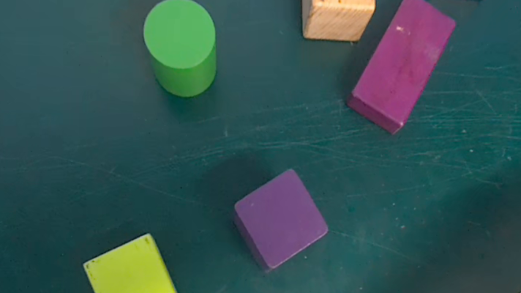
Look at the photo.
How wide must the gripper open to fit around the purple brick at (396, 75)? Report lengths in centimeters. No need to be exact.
3 cm
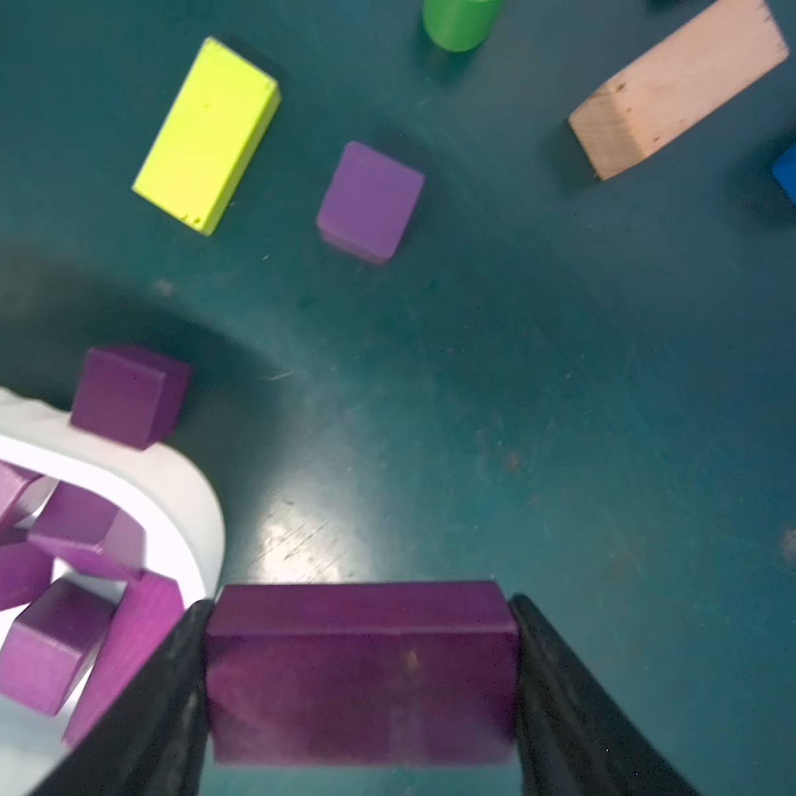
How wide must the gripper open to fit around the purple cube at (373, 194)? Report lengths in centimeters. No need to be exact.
3 cm
